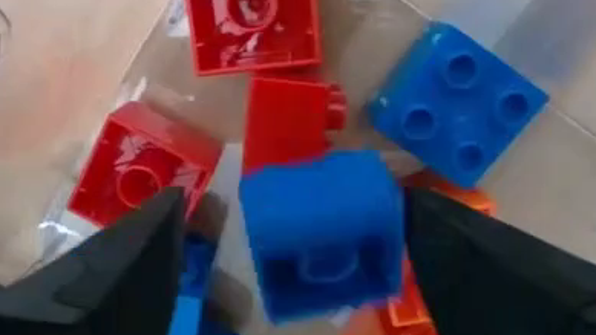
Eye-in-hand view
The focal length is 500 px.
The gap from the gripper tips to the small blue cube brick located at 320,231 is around 1.2 cm.
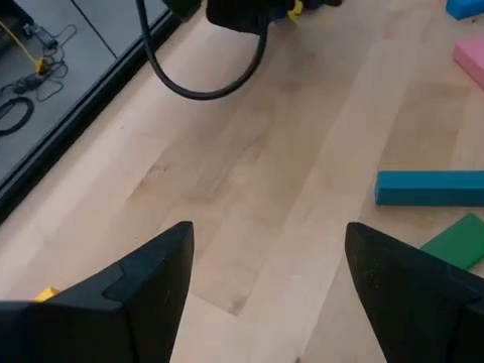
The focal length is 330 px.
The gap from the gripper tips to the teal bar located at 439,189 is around 15.5 cm.
